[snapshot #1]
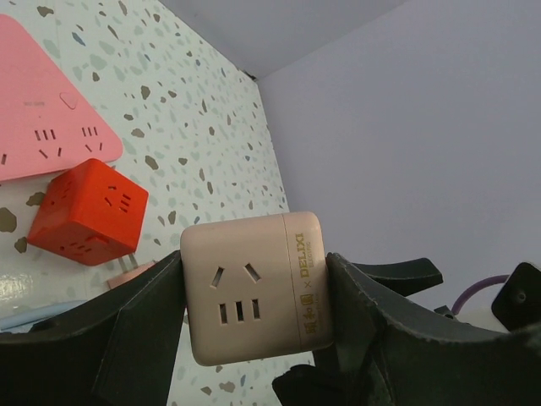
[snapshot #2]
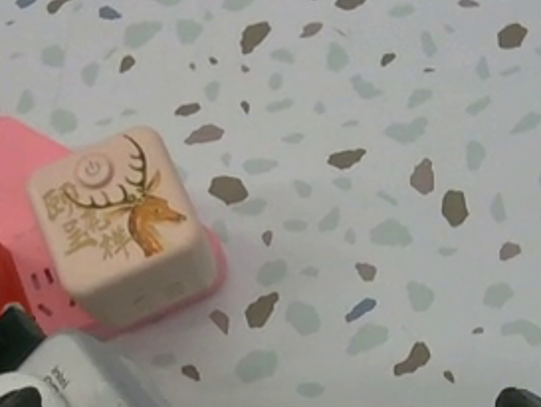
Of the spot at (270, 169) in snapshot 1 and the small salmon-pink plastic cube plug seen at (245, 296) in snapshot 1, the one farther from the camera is the spot at (270, 169) in snapshot 1.
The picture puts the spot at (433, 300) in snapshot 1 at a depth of 25.4 inches.
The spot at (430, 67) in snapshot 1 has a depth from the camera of 27.0 inches.
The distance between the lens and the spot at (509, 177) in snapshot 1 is 24.0 inches.
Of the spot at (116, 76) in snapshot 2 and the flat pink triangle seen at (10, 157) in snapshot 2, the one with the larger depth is the spot at (116, 76) in snapshot 2.
